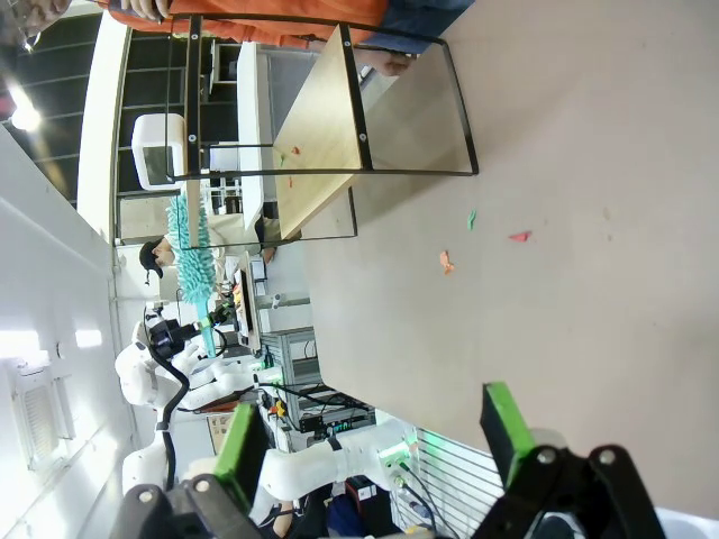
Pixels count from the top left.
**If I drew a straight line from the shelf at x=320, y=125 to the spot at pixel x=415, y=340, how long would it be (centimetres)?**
approx. 37.7 centimetres

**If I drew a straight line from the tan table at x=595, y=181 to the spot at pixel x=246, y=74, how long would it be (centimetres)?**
approx. 216.5 centimetres

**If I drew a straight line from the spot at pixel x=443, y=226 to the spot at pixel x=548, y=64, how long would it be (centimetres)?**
approx. 27.4 centimetres

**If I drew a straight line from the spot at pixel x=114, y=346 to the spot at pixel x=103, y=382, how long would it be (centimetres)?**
approx. 85.6 centimetres

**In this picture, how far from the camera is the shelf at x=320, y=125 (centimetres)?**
approx. 52.1 centimetres

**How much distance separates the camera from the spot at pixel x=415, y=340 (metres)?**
approx. 0.671 metres

